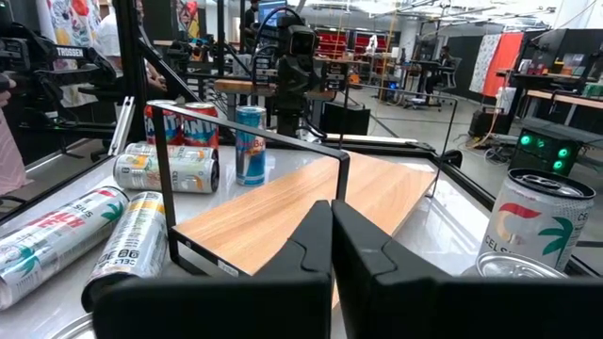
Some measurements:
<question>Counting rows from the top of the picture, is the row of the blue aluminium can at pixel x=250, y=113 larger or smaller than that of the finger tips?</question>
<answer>Smaller</answer>
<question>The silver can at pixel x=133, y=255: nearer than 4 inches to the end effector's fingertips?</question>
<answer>No</answer>
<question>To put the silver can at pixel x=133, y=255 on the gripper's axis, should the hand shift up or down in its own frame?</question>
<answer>Down</answer>
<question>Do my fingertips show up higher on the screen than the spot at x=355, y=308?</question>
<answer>Yes</answer>
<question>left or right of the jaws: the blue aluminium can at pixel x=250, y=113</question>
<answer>Left</answer>
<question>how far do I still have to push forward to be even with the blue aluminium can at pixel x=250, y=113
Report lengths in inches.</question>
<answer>About 16 inches</answer>
